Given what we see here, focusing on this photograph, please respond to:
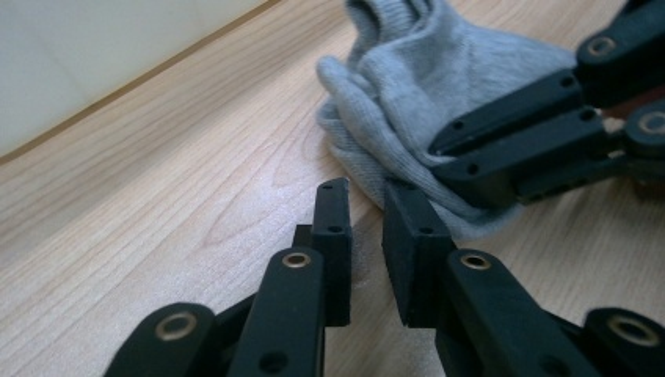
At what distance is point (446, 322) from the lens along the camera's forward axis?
66 millimetres

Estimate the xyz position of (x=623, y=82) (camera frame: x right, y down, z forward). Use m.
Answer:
(0.071, -0.026, 0.083)

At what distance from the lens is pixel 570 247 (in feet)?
0.361

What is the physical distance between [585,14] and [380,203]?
0.169 meters

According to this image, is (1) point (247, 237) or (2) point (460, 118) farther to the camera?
(1) point (247, 237)

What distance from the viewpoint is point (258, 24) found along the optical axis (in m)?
0.173

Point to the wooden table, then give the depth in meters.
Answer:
(156, 204), 0.118 meters

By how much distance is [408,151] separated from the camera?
0.090m

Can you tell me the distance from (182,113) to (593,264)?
0.520 ft

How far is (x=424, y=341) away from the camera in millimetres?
95

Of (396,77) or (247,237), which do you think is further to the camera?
(247,237)

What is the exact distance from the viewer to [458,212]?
93 mm

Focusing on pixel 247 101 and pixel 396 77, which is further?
pixel 247 101

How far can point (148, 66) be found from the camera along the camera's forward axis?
146 millimetres

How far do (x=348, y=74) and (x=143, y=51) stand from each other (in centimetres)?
9.7

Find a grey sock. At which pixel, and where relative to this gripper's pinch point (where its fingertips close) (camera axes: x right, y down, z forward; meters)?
[424, 95], offset (0.015, -0.033, -0.021)

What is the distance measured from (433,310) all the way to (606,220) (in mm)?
86

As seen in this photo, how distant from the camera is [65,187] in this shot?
0.121m

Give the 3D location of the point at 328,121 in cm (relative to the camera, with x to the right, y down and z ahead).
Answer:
(-0.1, -2.1, 10.6)
